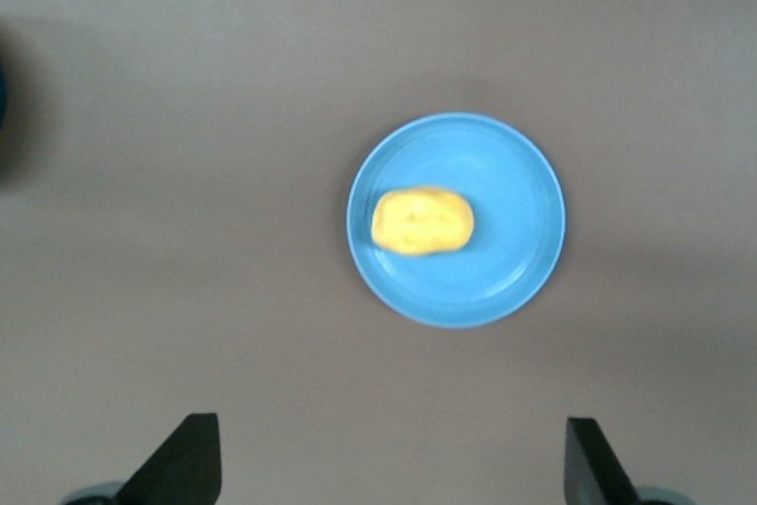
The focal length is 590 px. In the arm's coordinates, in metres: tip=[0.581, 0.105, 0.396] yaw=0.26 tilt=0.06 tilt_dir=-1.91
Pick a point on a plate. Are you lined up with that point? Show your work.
Plate: pixel (509, 260)
Going straight down, the gripper lands at: (435, 218)
Error right in the image: about 0.069 m
Error up in the image: about -0.051 m
Image right, in the arm's axes = (cos(yaw), sin(yaw)) = (cos(0.26), sin(0.26)) = (0.966, 0.257)
Image up, in the arm's axes = (-sin(yaw), cos(yaw)) = (-0.257, 0.966)
Move = error right * image right + error up * image up = 0.069 * (0.966, 0.257) + (-0.051) * (-0.257, 0.966) = (0.080, -0.032) m
Goal = tip + move = (0.581, 0.105) + (0.080, -0.032) = (0.661, 0.073) m
Distance to move = sqrt(0.080^2 + (-0.032)^2) = 0.086 m
Lined up (within 0.02 m)? 0.086 >= 0.02, so no
